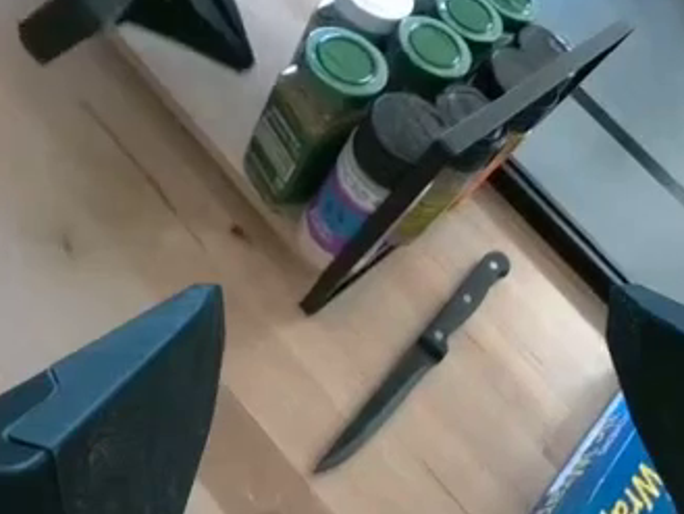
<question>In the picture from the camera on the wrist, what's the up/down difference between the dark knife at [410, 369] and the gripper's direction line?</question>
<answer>Down: 7.7 in.</answer>
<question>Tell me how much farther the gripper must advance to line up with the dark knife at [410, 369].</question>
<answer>10.3 in.</answer>
